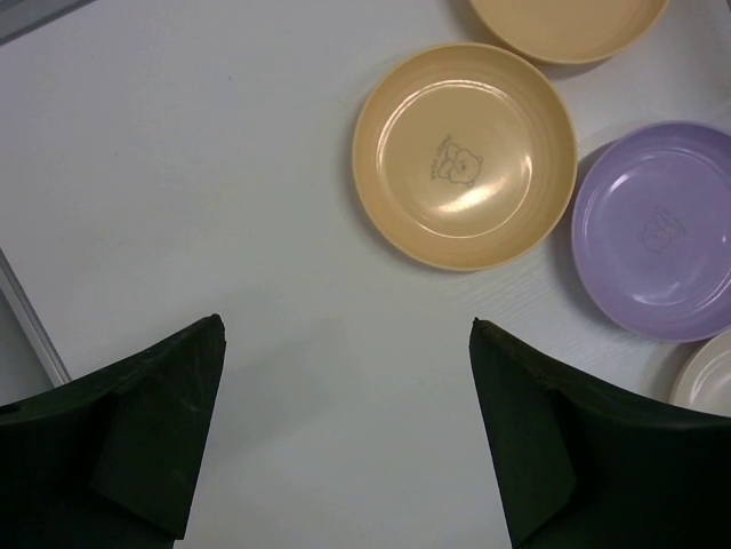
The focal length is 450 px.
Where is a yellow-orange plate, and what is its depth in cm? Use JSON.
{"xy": [463, 154], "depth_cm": 40.9}
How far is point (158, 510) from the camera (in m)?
0.10
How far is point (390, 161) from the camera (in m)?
0.41
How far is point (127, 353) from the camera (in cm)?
40.6
